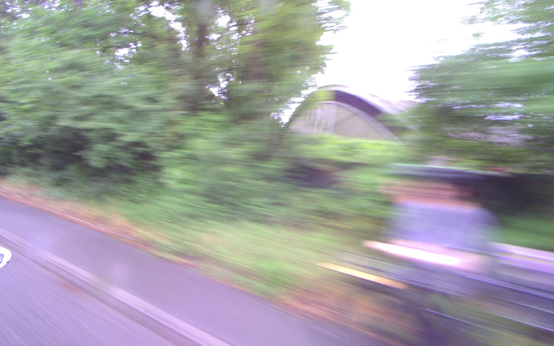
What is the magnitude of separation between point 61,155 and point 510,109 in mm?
11031

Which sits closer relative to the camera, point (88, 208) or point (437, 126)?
point (437, 126)

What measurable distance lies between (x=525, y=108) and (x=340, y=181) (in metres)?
4.30

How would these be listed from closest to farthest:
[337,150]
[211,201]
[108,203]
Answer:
[211,201]
[108,203]
[337,150]

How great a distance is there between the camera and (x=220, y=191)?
5.65 m

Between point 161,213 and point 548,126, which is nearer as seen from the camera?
point 548,126

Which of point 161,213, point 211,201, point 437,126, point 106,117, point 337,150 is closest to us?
point 437,126

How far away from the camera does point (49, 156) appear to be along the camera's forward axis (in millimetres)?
8979

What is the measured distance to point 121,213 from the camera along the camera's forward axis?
6.04m

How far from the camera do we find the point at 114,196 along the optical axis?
691 cm

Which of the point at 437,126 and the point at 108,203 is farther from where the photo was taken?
the point at 108,203

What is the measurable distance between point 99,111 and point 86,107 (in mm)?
531

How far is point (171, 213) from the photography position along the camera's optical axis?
5.14 meters

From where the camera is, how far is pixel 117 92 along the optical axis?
6.53m

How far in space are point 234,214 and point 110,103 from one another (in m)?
3.90

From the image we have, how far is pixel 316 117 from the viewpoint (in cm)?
641

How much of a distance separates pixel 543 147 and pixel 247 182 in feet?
15.2

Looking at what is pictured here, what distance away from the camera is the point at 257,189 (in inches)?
226

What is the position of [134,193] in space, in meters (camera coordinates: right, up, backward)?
(-3.12, -0.27, -6.20)

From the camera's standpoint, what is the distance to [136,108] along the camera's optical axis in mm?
6707

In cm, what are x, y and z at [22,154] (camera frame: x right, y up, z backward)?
(-881, 87, -981)

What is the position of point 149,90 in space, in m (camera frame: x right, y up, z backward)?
(-3.16, 2.13, -7.01)

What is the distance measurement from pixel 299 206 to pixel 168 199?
282 cm
